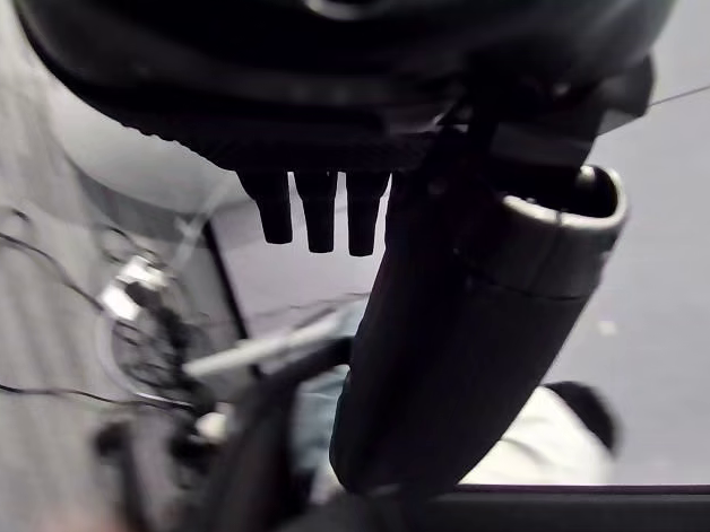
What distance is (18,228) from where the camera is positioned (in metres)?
0.81

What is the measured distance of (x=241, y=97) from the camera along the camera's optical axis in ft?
0.17

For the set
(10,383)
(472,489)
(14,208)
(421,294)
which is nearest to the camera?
(421,294)

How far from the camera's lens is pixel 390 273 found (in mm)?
74

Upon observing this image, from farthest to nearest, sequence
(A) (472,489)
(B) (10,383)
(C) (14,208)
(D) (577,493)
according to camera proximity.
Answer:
(C) (14,208), (B) (10,383), (A) (472,489), (D) (577,493)

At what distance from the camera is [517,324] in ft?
0.19

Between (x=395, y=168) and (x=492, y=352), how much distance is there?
0.05 m

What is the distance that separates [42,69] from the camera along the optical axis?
1.00 metres

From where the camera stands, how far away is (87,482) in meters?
0.76

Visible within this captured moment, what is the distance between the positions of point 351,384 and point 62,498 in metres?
0.96

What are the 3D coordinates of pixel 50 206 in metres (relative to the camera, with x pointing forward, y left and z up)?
(0.902, 0.763, 0.149)

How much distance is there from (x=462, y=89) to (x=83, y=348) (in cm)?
108.4

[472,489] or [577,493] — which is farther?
[472,489]

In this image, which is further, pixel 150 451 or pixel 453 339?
pixel 150 451

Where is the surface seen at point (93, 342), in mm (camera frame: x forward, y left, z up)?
(896, 662, -197)

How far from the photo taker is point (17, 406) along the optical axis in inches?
26.96

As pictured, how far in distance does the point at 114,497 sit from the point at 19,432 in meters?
0.27

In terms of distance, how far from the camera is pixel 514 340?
0.06 meters

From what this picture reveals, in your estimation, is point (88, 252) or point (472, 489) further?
point (88, 252)

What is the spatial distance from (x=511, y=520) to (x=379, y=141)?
1.279 ft

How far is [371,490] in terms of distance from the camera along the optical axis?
0.309 feet

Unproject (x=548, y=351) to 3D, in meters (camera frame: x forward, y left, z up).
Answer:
(0.062, -0.036, -0.016)

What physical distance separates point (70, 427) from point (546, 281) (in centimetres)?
103.3
